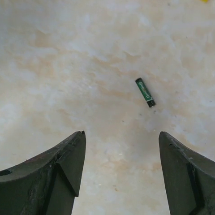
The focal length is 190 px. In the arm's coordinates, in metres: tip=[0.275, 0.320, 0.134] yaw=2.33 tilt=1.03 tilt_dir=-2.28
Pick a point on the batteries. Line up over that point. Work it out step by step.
Batteries: pixel (145, 92)
Going straight down, the gripper lands at: (137, 136)
Gap right in the picture ≈ 0.013 m
Gap up in the picture ≈ 0.059 m
Picture right, in the arm's axes = (cos(yaw), sin(yaw)) = (cos(2.33), sin(2.33)) = (-0.688, 0.725)
Picture up, in the arm's axes = (-sin(yaw), cos(yaw)) = (-0.725, -0.688)
Move = gap right × picture right + gap up × picture up = 0.013 × (-0.688, 0.725) + 0.059 × (-0.725, -0.688) = (-0.052, -0.031) m
New position = tip + move = (0.275, 0.320) + (-0.052, -0.031) = (0.223, 0.289) m
Length of the move = √((-0.052)² + (-0.031)²) = 0.061 m
Lined up already (within 0.02 m)? 0.061 ≥ 0.02, so no
